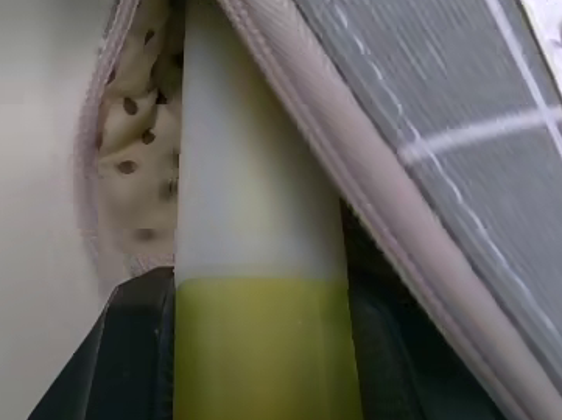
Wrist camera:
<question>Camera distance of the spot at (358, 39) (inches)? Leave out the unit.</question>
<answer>2.8</answer>
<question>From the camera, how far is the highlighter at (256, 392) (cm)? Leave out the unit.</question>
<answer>7.6</answer>
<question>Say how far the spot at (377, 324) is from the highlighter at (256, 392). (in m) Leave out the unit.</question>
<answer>0.017</answer>
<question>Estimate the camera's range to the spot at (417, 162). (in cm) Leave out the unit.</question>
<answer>6.7</answer>
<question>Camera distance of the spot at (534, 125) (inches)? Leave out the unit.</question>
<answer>3.1</answer>
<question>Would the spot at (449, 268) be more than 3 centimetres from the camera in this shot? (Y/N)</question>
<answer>Y</answer>
